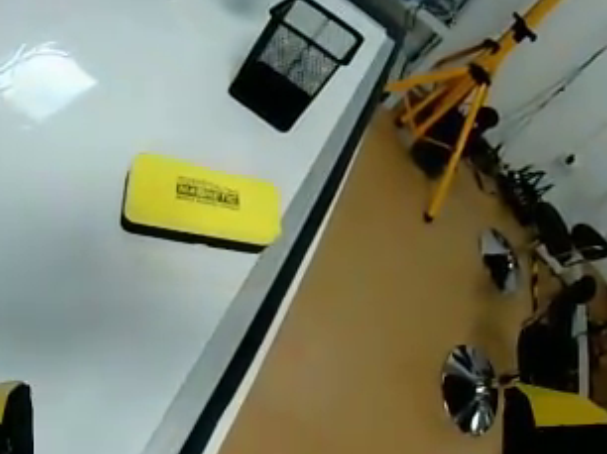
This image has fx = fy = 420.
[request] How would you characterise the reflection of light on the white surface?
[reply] A bright patch of reflected light appears on the glossy surface at the upper left.
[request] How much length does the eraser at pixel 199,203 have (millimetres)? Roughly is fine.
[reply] about 109 millimeters
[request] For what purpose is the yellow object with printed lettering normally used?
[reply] Wiping a whiteboard clean.
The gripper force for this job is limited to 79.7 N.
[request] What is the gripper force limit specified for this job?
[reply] The specified gripper force limit is 79.7 N.
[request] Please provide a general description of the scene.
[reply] A yellow and black magnetic eraser and a black mesh holder rest on a glossy white surface with a dark edge. Beyond the edge is a brown floor with a yellow tripod-like stand, shiny round metallic bases and assorted dark items near a pale wall. Yellow and black gripper parts are visible at the lower corners.
